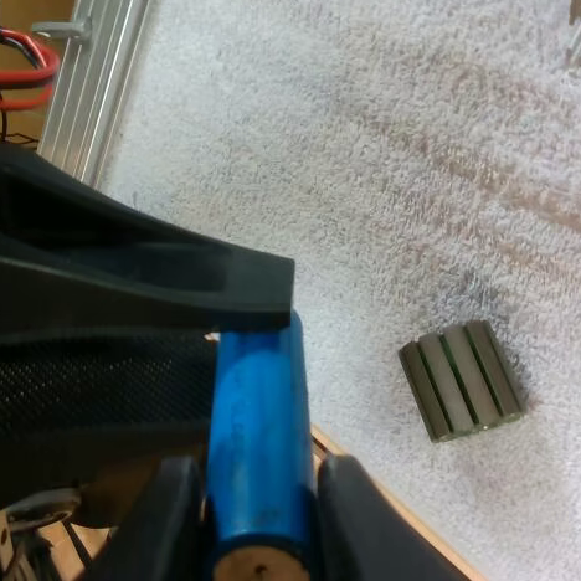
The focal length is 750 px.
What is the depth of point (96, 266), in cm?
15.9
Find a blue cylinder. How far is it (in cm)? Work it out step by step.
Position in the image: (258, 443)
Edges: (210, 440), (310, 440)
Apparent span = 310 − 210 = 100 px
Actual span ≈ 1.6 cm
Depth = focal length × actual span ÷ apparent span = 750 × 1.6 ÷ 100 = 12.0 cm
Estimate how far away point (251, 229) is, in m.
0.441
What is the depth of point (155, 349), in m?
0.171
